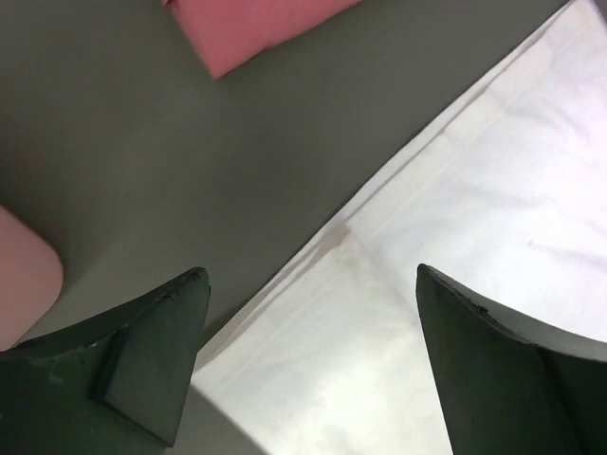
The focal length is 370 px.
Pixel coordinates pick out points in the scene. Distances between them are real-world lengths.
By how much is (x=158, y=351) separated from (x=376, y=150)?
0.599 ft

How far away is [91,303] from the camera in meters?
0.209

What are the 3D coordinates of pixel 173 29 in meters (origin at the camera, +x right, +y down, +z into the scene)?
(-0.078, -0.114, 0.212)

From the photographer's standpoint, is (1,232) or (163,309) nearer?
(163,309)

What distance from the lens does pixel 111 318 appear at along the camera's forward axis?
91mm

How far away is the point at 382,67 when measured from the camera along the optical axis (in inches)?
9.38

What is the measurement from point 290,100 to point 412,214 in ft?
0.353

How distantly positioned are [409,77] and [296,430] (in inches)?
9.49

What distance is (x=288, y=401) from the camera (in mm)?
234

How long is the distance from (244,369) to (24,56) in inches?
8.45

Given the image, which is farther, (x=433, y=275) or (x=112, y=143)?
(x=112, y=143)

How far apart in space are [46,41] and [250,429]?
9.98 inches

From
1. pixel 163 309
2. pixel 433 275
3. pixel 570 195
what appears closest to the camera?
pixel 163 309

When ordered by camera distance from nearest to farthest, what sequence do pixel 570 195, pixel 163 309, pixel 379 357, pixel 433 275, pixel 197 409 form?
pixel 163 309 → pixel 433 275 → pixel 197 409 → pixel 379 357 → pixel 570 195

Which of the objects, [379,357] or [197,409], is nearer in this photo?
[197,409]

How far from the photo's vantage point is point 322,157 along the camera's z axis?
0.763 ft

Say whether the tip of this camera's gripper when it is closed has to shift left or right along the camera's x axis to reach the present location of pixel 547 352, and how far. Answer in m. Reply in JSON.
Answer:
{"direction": "right", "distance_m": 0.042}

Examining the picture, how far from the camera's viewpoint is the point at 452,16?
24.7 cm

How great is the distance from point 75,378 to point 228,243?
6.20 inches

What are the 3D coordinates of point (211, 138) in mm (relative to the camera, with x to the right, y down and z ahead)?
(-58, -53, 218)

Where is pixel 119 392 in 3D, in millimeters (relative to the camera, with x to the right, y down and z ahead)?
(-42, 37, 81)

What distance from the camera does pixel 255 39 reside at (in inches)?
7.88

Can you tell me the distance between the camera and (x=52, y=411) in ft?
0.204

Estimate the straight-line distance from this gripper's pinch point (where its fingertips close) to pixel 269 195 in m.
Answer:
0.090

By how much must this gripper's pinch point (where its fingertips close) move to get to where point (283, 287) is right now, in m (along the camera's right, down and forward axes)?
(-0.017, 0.018, 0.082)

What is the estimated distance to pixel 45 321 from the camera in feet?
0.670

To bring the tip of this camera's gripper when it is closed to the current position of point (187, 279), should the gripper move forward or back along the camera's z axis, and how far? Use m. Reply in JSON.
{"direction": "back", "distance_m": 0.022}
